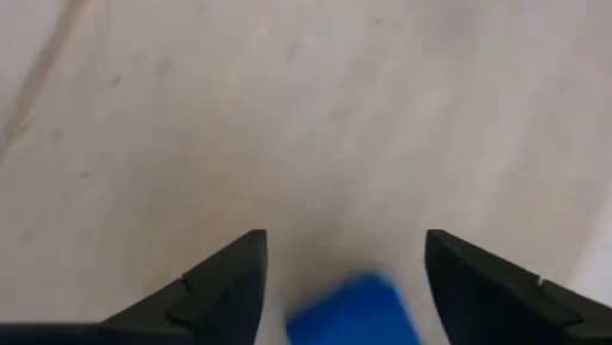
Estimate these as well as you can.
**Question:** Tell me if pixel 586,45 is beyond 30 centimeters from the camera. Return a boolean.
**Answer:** False

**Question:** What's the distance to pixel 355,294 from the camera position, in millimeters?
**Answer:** In this image, the depth of pixel 355,294 is roughly 124 millimeters.

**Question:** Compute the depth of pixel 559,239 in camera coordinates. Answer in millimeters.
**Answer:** In camera coordinates, pixel 559,239 has a depth of 145 millimeters.

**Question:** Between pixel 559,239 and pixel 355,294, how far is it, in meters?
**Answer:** The Euclidean distance from pixel 355,294 to pixel 559,239 measures 0.083 meters.

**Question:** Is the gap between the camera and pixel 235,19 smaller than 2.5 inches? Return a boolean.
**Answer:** False

